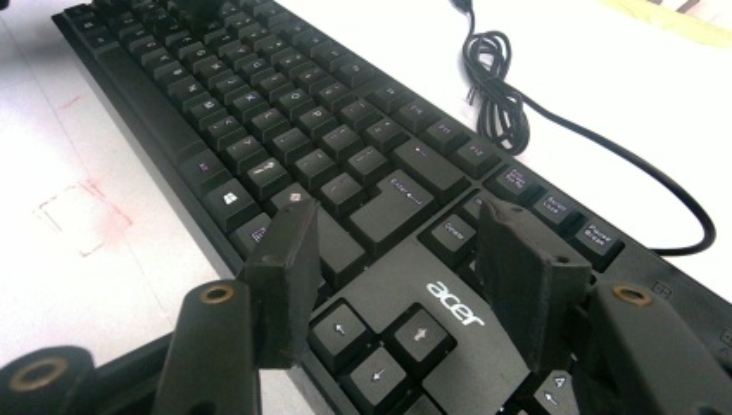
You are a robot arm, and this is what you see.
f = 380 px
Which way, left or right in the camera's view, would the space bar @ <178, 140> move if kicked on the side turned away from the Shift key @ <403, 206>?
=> right
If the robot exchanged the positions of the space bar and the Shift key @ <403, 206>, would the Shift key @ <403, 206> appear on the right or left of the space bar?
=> left
